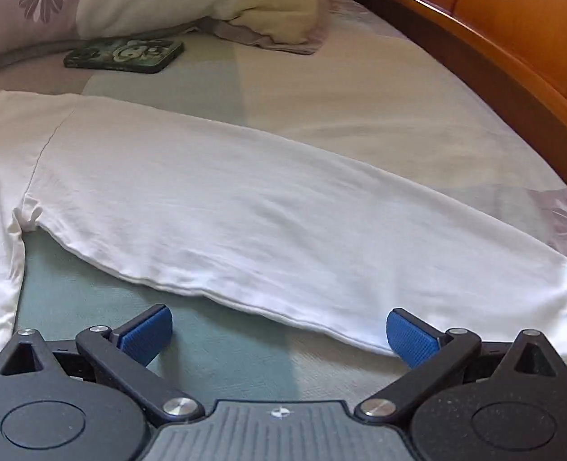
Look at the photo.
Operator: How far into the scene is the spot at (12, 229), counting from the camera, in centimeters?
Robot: The depth is 16.0cm.
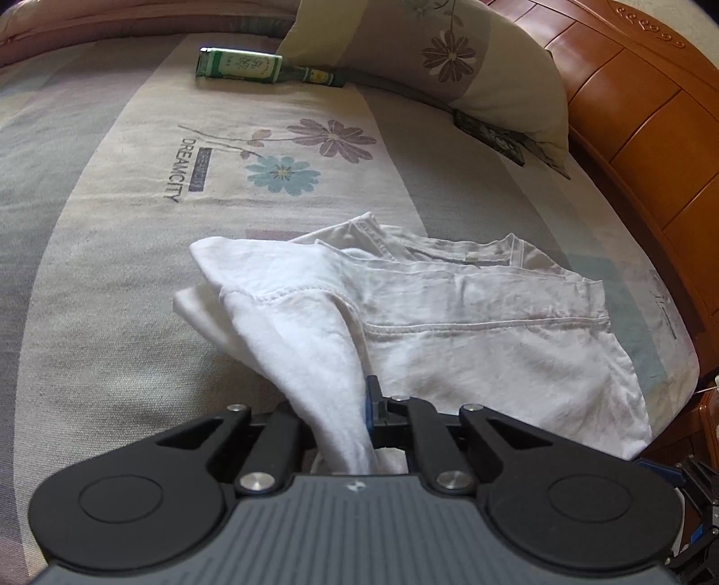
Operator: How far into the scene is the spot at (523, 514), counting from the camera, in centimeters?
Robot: The depth is 4.6cm.
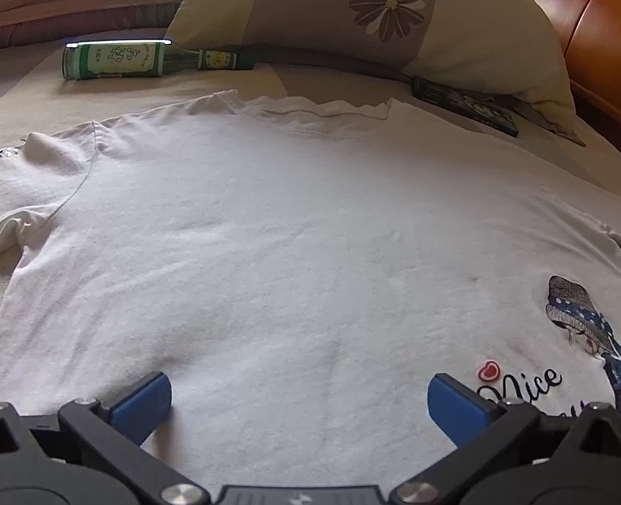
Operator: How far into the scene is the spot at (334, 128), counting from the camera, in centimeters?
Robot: The depth is 35.6cm.
